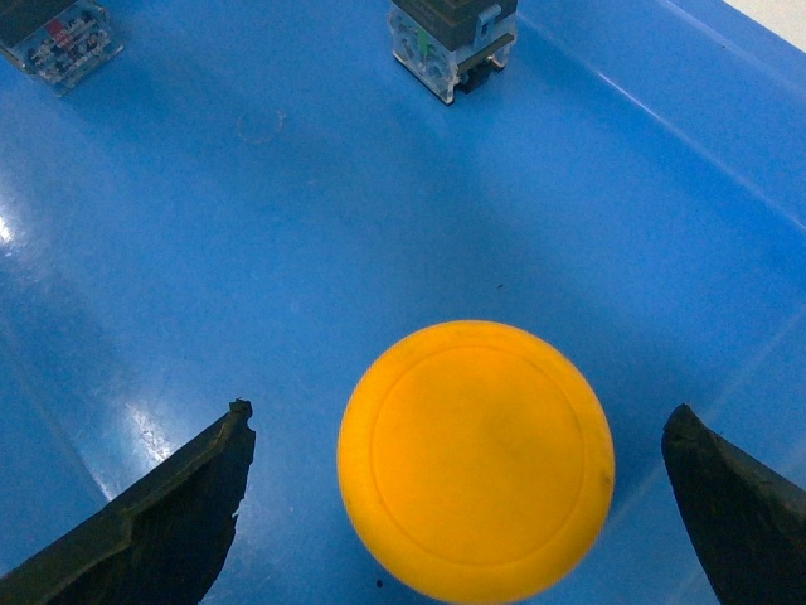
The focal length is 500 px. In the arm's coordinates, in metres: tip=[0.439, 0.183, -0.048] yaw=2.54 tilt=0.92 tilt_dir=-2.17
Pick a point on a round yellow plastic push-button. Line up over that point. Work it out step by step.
Round yellow plastic push-button: at (476, 466)
Going straight down, the gripper lands at: (454, 426)
Offset right in the picture ≈ 0.001 m
Offset up in the picture ≈ -0.010 m
Picture right, in the arm's axes = (cos(yaw), sin(yaw)) = (cos(2.54), sin(2.54)) = (-0.824, 0.566)
Picture up, in the arm's axes = (-sin(yaw), cos(yaw)) = (-0.566, -0.824)
Move = offset right × picture right + offset up × picture up = 0.001 × (-0.824, 0.566) + (-0.010) × (-0.566, -0.824) = (0.005, 0.009) m
Goal = tip + move = (0.439, 0.183) + (0.005, 0.009) = (0.444, 0.192) m
Distance to move = √(0.005² + 0.009²) = 0.010 m
Lined up already (within 0.02 m)? 0.010 < 0.02, so yes
